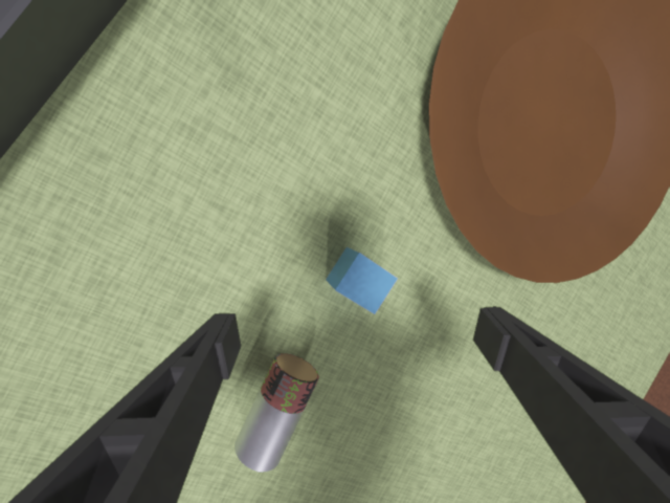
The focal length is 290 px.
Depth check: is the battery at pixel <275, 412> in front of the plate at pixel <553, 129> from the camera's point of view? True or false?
True.
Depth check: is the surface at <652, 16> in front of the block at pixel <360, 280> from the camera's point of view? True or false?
False.
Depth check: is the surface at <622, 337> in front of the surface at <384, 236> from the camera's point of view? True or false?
False.
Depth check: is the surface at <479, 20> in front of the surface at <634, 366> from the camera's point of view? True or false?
True.
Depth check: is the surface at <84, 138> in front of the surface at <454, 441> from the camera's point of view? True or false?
True.
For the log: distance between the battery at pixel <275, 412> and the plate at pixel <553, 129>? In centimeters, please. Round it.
23 cm.
